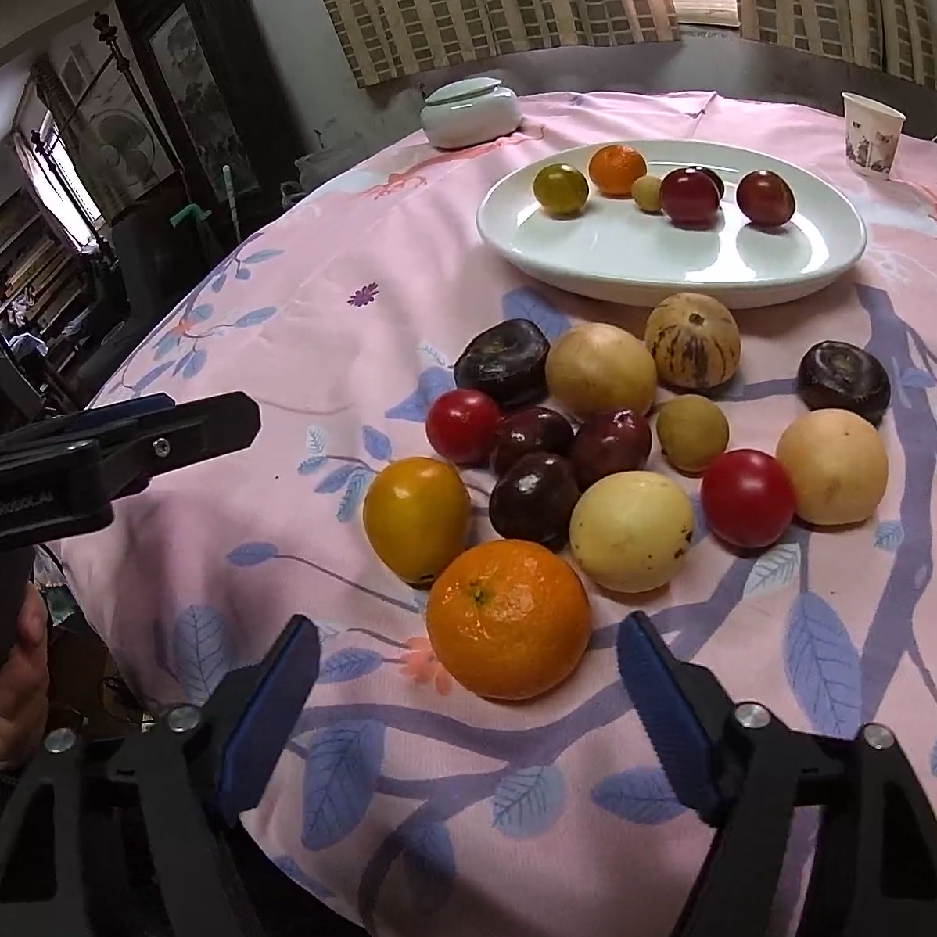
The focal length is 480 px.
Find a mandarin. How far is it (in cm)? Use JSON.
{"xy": [508, 610], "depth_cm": 11.8}
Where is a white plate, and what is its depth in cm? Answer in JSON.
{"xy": [622, 253], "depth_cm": 25.6}
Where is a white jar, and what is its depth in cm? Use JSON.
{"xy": [469, 112], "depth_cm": 47.5}
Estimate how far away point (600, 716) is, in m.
0.123
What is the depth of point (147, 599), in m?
0.184
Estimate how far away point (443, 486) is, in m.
0.157
